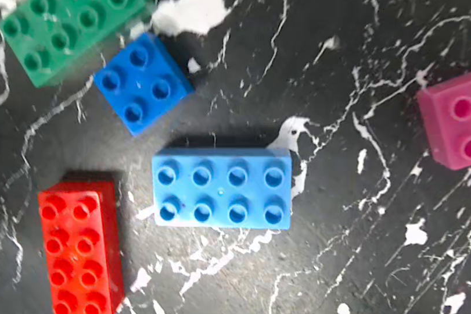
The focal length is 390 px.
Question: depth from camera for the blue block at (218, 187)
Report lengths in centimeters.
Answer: Close to 17.9 cm.

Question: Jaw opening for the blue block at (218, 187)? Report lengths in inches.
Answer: About 1.3 in across.

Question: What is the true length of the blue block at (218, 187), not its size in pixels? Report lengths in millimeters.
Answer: Probably 63 mm.

